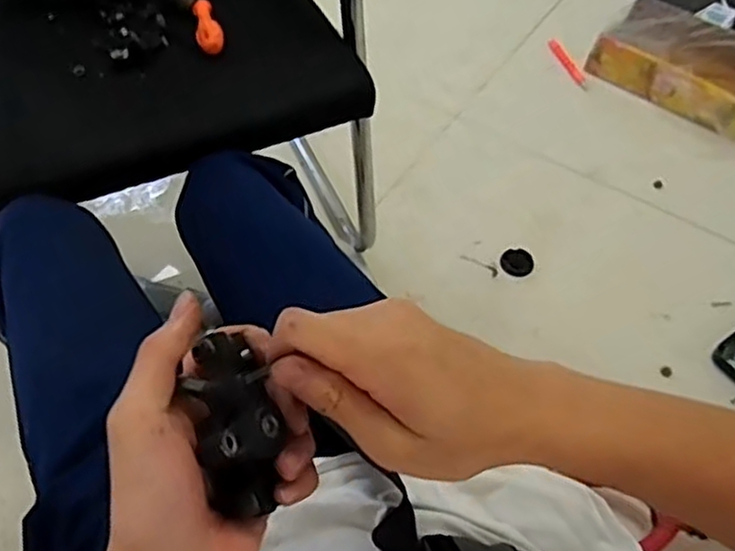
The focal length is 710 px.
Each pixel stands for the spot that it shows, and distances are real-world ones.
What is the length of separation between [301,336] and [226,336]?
5.6 centimetres

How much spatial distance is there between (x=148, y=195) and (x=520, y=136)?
2.413 feet

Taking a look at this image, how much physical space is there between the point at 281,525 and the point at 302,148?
40.79 inches

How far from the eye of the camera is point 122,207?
1.264 meters

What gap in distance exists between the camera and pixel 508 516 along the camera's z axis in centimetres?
43.5

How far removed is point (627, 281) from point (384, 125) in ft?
1.692

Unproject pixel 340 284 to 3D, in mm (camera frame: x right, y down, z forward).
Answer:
(-27, 7, 659)

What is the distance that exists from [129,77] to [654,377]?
2.910 ft

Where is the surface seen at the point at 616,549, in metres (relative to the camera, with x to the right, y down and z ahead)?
(0.154, 0.172, 0.476)

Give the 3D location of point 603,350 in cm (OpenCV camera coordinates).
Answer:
(36.2, 11.4, 116.8)

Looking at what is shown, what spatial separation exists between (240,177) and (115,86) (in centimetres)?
25.7

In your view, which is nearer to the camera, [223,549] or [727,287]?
[223,549]

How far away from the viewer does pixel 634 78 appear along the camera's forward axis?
1.497 m

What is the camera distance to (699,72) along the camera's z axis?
4.808 feet

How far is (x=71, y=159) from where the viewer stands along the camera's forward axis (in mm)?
788

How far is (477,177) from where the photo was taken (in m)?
1.382

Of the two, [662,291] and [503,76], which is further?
[503,76]

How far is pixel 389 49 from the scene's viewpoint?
4.606 ft

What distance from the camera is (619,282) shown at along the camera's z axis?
1247 millimetres

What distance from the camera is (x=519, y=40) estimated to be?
169.6 centimetres

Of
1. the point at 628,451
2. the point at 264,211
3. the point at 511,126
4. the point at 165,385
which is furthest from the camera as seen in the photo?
the point at 511,126

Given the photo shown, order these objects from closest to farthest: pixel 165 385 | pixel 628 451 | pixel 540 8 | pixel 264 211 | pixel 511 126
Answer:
pixel 165 385 → pixel 628 451 → pixel 264 211 → pixel 511 126 → pixel 540 8

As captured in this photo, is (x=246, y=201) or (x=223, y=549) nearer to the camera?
(x=223, y=549)
